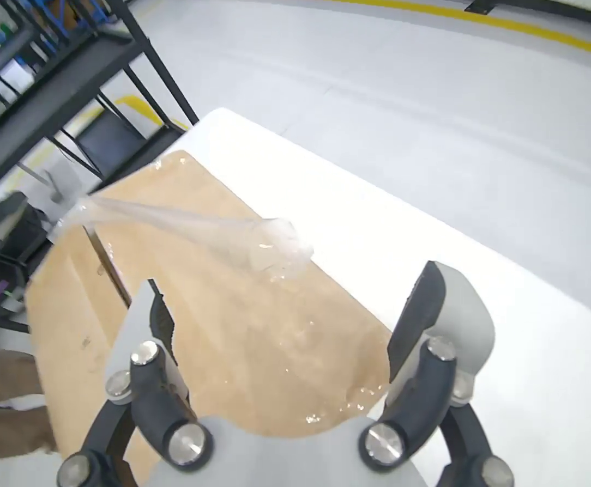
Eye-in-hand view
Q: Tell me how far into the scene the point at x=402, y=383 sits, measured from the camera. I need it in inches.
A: Roughly 2.8 inches.
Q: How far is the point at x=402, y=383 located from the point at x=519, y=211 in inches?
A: Roughly 45.2 inches.
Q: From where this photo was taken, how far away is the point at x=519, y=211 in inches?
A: Roughly 35.7 inches.
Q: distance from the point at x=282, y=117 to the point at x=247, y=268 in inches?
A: Roughly 55.2 inches.
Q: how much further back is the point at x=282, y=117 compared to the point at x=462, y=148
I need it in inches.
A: Roughly 13.5 inches.
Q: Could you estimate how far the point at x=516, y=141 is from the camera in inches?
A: Roughly 41.0 inches.
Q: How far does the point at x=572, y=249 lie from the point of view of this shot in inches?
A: Roughly 31.7 inches.
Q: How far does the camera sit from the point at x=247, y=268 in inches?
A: Roughly 7.8 inches.
